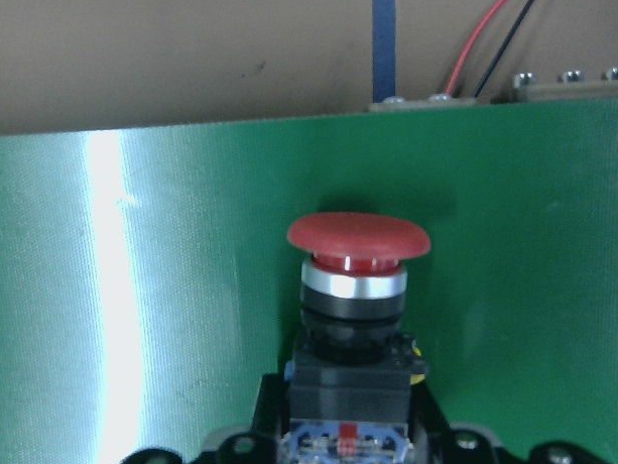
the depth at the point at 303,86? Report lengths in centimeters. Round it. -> 21 centimeters
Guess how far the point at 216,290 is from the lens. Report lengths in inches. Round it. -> 6 inches
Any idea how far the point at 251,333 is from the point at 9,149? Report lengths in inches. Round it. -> 4 inches
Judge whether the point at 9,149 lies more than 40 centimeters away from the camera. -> No
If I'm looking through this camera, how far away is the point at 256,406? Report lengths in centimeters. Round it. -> 13 centimeters
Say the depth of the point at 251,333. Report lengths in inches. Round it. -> 6 inches
